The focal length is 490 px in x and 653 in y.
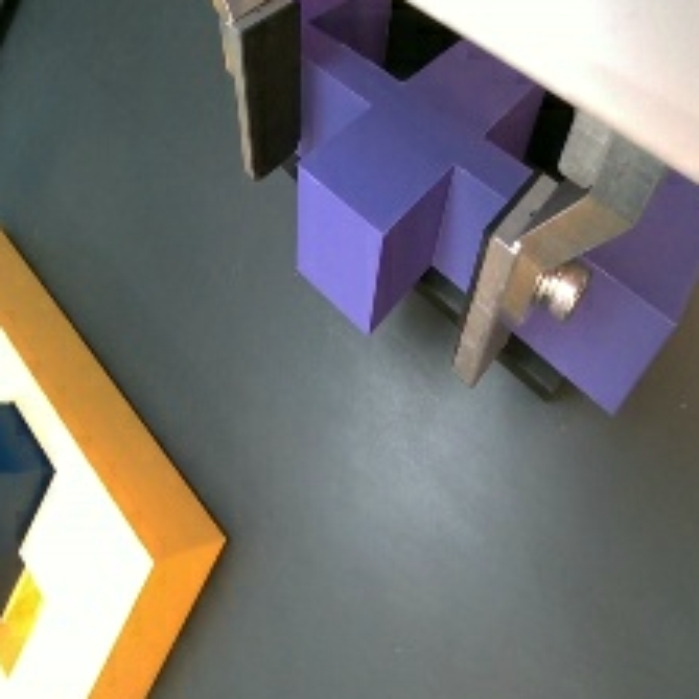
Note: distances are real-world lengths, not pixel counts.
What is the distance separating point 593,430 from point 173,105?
0.810ft

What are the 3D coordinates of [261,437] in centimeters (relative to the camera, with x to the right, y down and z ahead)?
(-4.2, 3.1, 23.5)

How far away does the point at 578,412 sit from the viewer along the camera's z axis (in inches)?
7.53

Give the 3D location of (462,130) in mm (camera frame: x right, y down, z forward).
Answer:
(34, -50, 150)

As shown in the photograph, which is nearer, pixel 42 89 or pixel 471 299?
pixel 471 299

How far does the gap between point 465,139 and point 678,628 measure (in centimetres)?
14.6

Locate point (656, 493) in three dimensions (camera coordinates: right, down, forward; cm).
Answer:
(11.1, 3.9, 18.0)

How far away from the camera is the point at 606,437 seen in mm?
187

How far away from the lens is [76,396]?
23.0cm

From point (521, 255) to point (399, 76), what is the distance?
0.138m

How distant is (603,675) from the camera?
7.09 inches

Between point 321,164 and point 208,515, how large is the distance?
0.502 feet

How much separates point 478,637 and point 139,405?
0.616 feet

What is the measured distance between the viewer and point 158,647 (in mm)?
223

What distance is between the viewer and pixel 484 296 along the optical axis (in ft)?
0.397

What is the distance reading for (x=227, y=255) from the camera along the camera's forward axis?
252 millimetres

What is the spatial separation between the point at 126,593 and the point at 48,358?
0.104m

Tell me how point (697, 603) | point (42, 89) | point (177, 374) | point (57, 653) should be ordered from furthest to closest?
point (42, 89)
point (177, 374)
point (57, 653)
point (697, 603)

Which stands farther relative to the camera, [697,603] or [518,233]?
[697,603]

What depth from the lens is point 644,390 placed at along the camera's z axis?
18.4cm

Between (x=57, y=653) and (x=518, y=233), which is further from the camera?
(x=57, y=653)

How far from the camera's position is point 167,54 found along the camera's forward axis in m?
0.280

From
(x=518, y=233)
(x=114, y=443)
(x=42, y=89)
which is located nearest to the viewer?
(x=518, y=233)
